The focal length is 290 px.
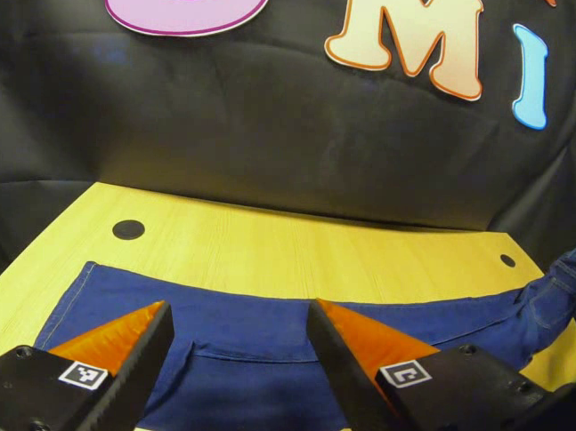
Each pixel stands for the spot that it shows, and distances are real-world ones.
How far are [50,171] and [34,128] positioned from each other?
0.122 metres

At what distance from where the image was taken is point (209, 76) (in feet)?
1.198

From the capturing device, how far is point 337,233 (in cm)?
53.6

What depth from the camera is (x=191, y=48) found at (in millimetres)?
330

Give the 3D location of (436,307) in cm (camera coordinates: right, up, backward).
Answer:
(23.8, -16.7, -38.6)

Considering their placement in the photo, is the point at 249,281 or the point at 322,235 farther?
the point at 322,235

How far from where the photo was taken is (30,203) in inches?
18.95

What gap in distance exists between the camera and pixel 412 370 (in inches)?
3.04

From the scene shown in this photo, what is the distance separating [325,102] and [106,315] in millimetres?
451

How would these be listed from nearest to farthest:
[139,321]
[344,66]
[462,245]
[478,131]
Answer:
[139,321], [344,66], [478,131], [462,245]

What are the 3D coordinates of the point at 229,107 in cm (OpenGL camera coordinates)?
(-8.8, 18.9, -40.4)

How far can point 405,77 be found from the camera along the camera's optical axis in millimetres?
394

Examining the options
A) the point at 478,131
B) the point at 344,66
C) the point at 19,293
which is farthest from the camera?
the point at 478,131

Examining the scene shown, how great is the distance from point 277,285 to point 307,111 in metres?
0.300

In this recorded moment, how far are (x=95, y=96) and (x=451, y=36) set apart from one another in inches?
25.41

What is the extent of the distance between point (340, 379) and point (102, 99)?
0.523m

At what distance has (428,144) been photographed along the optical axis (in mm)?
481

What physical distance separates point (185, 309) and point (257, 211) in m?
0.289

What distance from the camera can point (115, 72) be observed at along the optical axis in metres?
0.338

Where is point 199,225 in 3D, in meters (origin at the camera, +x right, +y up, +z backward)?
(-0.151, -0.021, -0.476)

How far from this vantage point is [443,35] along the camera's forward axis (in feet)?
1.137

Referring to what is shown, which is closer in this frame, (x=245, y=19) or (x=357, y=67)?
(x=245, y=19)

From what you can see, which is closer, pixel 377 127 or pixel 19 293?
pixel 19 293
